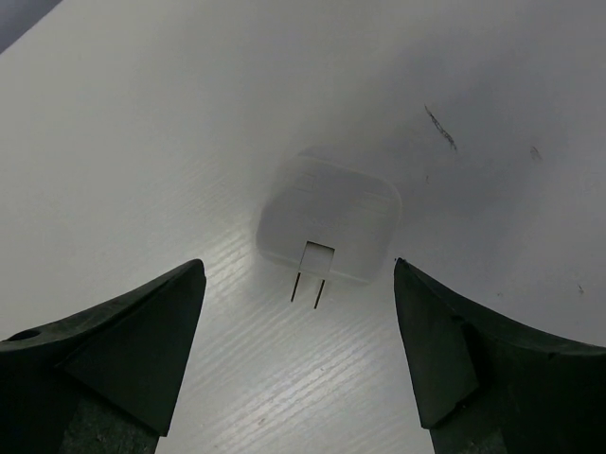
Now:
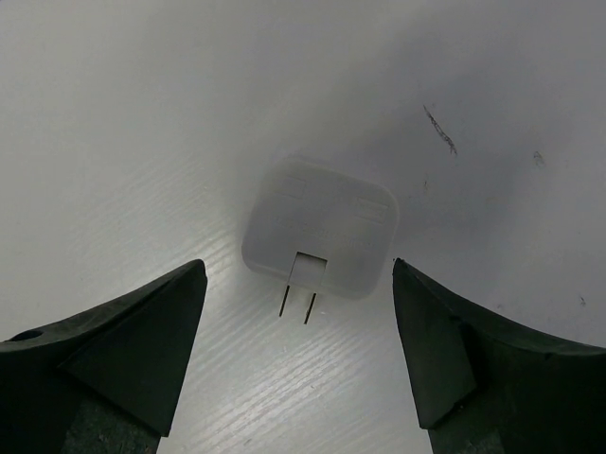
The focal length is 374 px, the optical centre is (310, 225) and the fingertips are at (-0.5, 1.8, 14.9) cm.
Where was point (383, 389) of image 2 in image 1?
[388, 372]
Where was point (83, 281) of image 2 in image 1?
[113, 269]
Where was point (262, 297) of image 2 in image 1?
[275, 284]
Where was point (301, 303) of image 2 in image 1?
[311, 289]
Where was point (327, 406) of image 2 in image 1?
[336, 388]
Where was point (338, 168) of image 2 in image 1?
[345, 164]
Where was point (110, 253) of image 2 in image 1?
[137, 244]
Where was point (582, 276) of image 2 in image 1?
[580, 265]
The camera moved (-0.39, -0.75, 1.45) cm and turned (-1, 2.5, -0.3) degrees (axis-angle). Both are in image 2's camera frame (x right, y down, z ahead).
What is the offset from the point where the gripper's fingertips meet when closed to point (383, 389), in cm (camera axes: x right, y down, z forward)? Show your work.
Same point in image 1: (388, 372)
Lens distortion: small
With the camera's turn undone = (388, 372) rotated by (1, -2.5, 0.3) degrees = (370, 364)
Shift in y = 364 - 389 = -25 px
Pixels from centre = 364 - 225 = 139 px
Depth = (focal length * move down - pixels from centre * move ahead) / shift = (374 * (-0.75) - 139 * 1.45) / (-25) = (-280.5 - 201.55) / (-25) = -482.05 / (-25) = 19.3 cm
Right of the camera = (x - centre x) * depth / focal length = (383 - 310) * 19.3 / 374 = 3.8 cm
Down from the camera = (y - centre y) * depth / focal length = (389 - 225) * 19.3 / 374 = 8.5 cm
From the fingertips = (right, down, depth) - fingertips = (3.8, 8.5, 19.3) - (-0.5, 1.8, 14.9) = (4.3, 6.7, 4.4) cm
Would the fingertips close on that exact spot? no
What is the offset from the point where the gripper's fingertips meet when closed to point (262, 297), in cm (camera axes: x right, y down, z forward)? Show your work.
Same point in image 1: (275, 284)
Lens distortion: small
With the camera's turn undone = (275, 284) rotated by (1, -2.5, 0.3) degrees = (258, 277)
Shift in y = 277 - 297 = -20 px
Pixels from centre = 277 - 225 = 52 px
Depth = (focal length * move down - pixels from centre * move ahead) / shift = (374 * (-0.75) - 52 * 1.45) / (-20) = (-280.5 - 75.4) / (-20) = -355.9 / (-20) = 17.8 cm
Right of the camera = (x - centre x) * depth / focal length = (262 - 310) * 17.8 / 374 = -2.3 cm
Down from the camera = (y - centre y) * depth / focal length = (297 - 225) * 17.8 / 374 = 3.4 cm
From the fingertips = (right, down, depth) - fingertips = (-2.3, 3.4, 17.8) - (-0.5, 1.8, 14.9) = (-1.8, 1.6, 2.9) cm
Would the fingertips close on that exact spot? no
